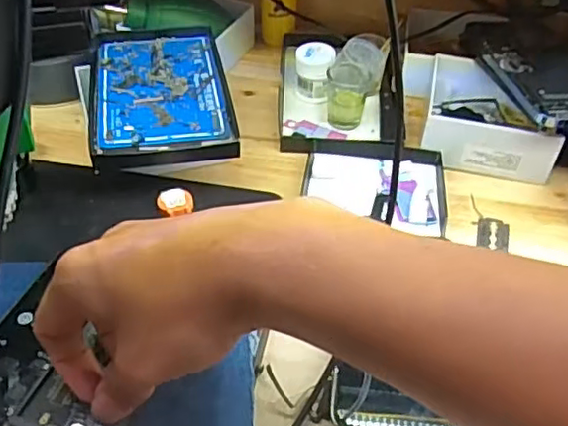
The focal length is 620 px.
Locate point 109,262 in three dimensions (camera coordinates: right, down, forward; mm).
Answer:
(-68, 19, 244)

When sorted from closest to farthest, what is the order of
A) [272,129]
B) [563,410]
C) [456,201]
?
[563,410] → [456,201] → [272,129]

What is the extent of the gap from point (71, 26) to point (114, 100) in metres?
0.137

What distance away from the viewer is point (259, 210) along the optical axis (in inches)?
9.06

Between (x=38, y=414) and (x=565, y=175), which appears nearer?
(x=38, y=414)

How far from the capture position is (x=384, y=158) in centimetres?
49.5

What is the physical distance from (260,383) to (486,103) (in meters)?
0.338

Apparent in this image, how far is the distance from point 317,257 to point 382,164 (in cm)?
29.4

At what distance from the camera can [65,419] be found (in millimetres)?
291

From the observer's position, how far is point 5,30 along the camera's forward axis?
0.632ft

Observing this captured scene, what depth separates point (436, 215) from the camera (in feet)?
1.466

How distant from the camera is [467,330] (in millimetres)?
180

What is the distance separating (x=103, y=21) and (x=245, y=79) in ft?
0.460

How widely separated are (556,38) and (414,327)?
17.31 inches

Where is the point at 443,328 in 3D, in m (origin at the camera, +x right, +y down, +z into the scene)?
(0.047, 0.034, 0.182)

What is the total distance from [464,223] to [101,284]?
28.7cm

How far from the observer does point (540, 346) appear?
17.1 centimetres

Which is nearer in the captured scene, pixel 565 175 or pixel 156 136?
pixel 156 136

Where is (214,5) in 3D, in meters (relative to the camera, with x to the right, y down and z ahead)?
(-0.063, -0.189, 0.567)

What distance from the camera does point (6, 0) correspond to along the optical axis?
189 millimetres

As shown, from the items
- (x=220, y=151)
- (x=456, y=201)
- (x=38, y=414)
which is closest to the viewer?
(x=38, y=414)

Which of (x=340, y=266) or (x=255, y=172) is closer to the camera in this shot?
(x=340, y=266)

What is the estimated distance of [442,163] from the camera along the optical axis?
1.575 feet
